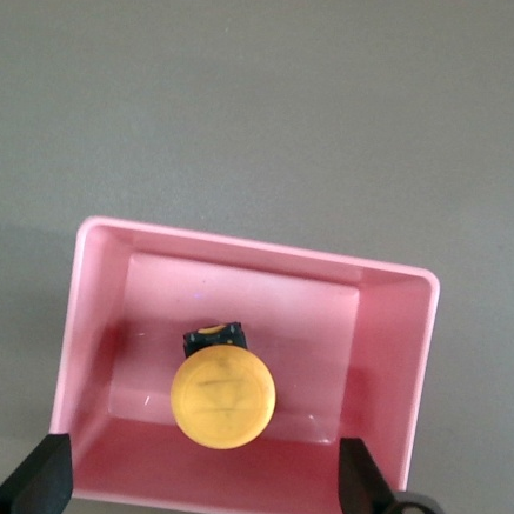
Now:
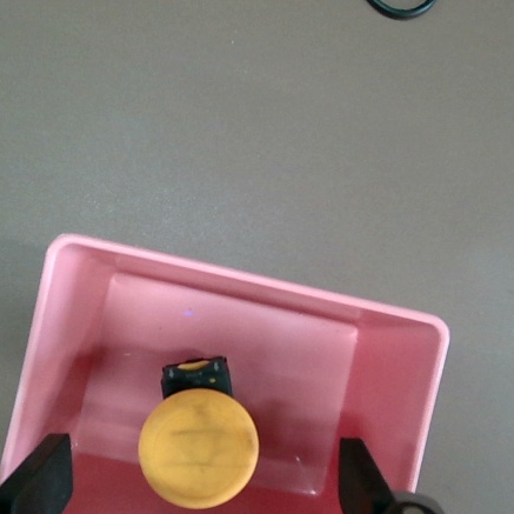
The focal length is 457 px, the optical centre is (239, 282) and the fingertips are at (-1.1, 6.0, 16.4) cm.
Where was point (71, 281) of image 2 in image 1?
[98, 260]
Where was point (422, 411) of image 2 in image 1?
[418, 360]
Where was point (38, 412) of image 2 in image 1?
[78, 377]
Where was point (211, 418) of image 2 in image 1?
[232, 369]
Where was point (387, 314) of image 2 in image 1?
[383, 271]
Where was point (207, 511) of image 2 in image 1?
[233, 450]
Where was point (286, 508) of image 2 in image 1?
[302, 455]
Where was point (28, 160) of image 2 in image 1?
[46, 154]
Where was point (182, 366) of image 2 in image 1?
[202, 331]
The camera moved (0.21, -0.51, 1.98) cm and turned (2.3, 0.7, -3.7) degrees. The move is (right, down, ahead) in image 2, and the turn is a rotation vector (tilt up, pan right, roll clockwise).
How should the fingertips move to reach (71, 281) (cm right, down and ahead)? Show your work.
Match in image 1: (98, 260)
Lens distortion: small
Corrected for the turn = (98, 260) rotated by (-2.3, -0.7, 3.7) degrees = (93, 269)
Shift in x = 93 − 71 = 22 px
Pixels from centre = 93 − 239 = -146 px
Depth = (focal length × move right − pixels from centre × move ahead) ÷ shift = (457 × 0.21 − (-146) × 1.98) ÷ 22 = (95.97 − (-289.08)) ÷ 22 = 385.05 ÷ 22 = 17.5 cm
Right of the camera = (x − centre x) × depth ÷ focal length = (71 − 239) × 17.5 ÷ 457 = -6.4 cm
Down from the camera = (y − centre y) × depth ÷ focal length = (281 − 282) × 17.5 ÷ 457 = 0.0 cm
From the fingertips = (right, down, depth) − fingertips = (-6.4, 0.0, 17.5) − (-1.1, 6.0, 16.4) = (-5.3, -6.0, 1.1) cm
Between the fingers? no
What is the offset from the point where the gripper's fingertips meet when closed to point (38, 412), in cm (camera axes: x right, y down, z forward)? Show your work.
Match in image 1: (78, 377)
Lens distortion: small
Corrected for the turn = (78, 377) rotated by (-2.3, -0.7, 3.7) degrees = (64, 386)
Shift in x = 64 − 38 = 26 px
Pixels from centre = 64 − 239 = -175 px
Depth = (focal length × move right − pixels from centre × move ahead) ÷ shift = (457 × 0.21 − (-175) × 1.98) ÷ 26 = (95.97 − (-346.5)) ÷ 26 = 442.47 ÷ 26 = 17.0 cm
Right of the camera = (x − centre x) × depth ÷ focal length = (38 − 239) × 17.0 ÷ 457 = -7.5 cm
Down from the camera = (y − centre y) × depth ÷ focal length = (412 − 282) × 17.0 ÷ 457 = 4.8 cm
From the fingertips = (right, down, depth) − fingertips = (-7.5, 4.8, 17.0) − (-1.1, 6.0, 16.4) = (-6.4, -1.2, 0.6) cm
Between the fingers? no
